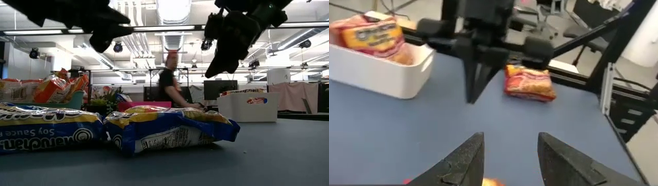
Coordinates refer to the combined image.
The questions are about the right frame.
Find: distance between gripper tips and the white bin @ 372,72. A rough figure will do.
Approximately 37 cm
